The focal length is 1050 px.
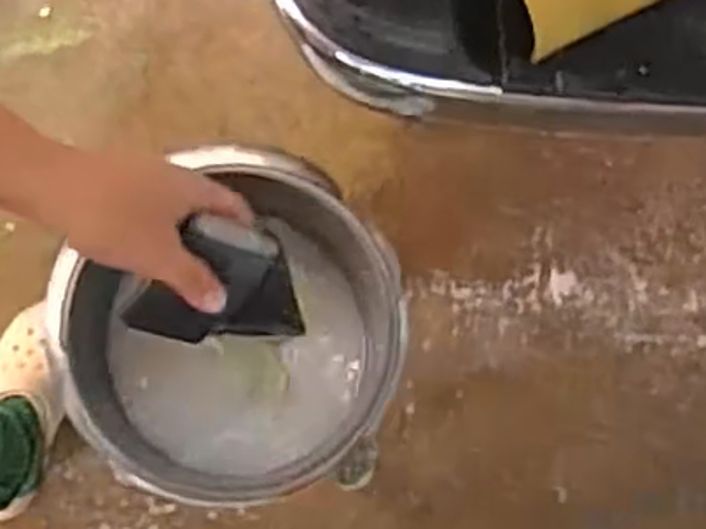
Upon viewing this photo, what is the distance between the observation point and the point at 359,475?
4.438ft

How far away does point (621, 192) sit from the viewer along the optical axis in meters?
1.460

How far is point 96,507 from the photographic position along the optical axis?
135.5 cm

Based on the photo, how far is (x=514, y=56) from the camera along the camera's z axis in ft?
1.950

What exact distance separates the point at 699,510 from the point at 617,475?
0.366 feet

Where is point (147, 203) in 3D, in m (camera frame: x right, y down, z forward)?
(-0.107, -0.032, 0.538)

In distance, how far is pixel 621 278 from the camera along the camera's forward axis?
144.4 cm

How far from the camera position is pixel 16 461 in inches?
48.35

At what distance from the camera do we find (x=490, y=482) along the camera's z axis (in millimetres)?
1381

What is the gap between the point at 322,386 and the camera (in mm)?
826

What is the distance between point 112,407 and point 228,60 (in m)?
0.760

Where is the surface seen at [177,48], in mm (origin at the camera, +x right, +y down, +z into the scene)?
(-248, -308, 1456)

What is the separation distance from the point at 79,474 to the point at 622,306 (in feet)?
2.484

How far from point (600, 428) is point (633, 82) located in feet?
2.872

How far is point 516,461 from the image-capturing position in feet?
4.559

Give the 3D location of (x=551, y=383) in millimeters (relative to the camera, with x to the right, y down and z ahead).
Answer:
(263, 156, 1414)

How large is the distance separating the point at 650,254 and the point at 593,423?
0.810 ft

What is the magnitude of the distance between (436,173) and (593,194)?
21.8 cm
